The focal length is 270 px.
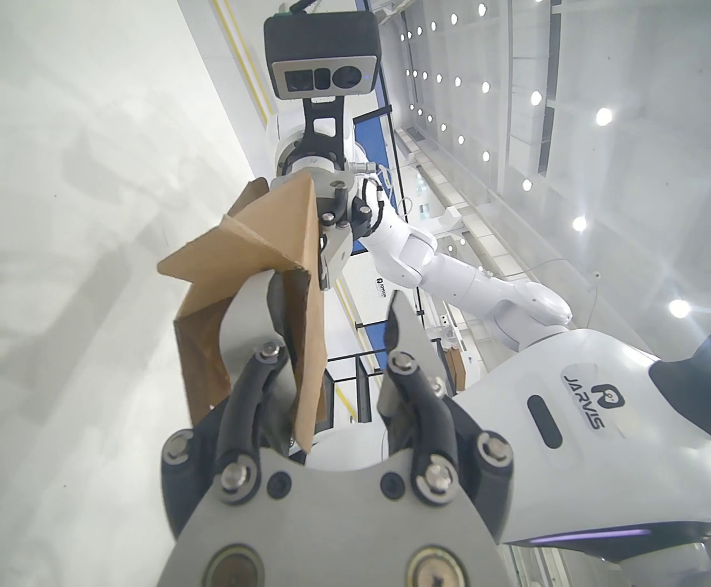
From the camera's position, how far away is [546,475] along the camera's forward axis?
0.30m

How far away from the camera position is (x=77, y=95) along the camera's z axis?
0.22 meters

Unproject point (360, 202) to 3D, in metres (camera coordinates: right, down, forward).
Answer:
(0.016, -0.074, 0.203)

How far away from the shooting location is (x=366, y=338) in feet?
13.82

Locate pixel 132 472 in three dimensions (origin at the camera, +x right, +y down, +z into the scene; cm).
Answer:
(-17.3, 14.5, 20.8)

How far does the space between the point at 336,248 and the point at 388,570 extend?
14.9 cm

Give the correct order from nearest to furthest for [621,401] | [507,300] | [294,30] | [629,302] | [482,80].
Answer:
[294,30] < [621,401] < [507,300] < [629,302] < [482,80]

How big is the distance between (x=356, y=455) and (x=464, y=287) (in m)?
0.38

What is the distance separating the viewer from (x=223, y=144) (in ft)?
1.54

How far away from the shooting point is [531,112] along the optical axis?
361.7 cm

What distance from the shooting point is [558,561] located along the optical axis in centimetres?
327.6

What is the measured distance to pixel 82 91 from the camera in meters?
0.22

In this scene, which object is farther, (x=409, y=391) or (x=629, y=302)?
(x=629, y=302)

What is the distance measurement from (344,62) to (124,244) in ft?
0.81

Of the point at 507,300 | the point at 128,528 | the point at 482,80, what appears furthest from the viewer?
the point at 482,80

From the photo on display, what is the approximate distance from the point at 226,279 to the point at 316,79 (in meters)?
0.14

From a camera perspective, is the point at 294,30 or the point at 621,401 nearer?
the point at 294,30

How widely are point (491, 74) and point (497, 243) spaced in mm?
2809

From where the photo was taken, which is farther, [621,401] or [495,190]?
[495,190]

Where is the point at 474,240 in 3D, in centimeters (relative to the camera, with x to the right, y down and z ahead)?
(272.5, -116.9, 532.4)

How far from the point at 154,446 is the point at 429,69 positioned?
24.186 ft

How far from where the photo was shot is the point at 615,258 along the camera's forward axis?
312.4cm

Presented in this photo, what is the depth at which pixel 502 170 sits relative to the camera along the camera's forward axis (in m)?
4.50
